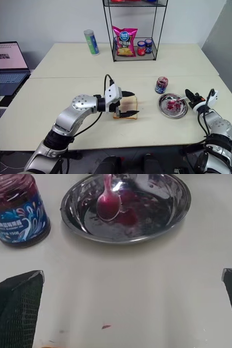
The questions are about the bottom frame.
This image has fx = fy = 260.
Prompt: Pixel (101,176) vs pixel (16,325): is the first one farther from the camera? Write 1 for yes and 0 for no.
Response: 1

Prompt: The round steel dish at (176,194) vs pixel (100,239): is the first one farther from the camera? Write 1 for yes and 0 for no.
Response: 1

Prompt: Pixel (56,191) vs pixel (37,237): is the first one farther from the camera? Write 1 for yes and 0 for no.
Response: 1

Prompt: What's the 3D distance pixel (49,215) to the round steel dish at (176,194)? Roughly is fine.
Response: The round steel dish at (176,194) lies at a distance from pixel (49,215) of about 15 centimetres.

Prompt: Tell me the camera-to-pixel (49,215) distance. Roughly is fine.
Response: Pixel (49,215) sits 32 centimetres from the camera.

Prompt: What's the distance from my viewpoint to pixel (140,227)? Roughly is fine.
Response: Relative to the camera, pixel (140,227) sits at a depth of 28 centimetres.

